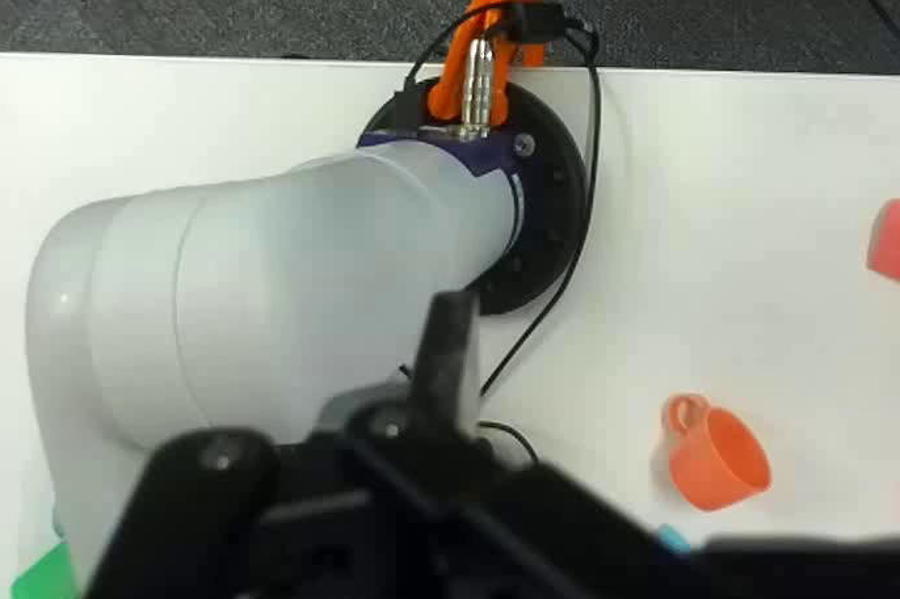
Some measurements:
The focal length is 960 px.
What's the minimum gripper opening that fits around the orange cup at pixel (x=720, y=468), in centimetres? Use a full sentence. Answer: The breadth of the orange cup at pixel (x=720, y=468) is about 5.6 cm.
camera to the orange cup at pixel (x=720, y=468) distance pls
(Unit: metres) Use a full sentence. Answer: In camera coordinates, the orange cup at pixel (x=720, y=468) has a depth of 0.582 m.
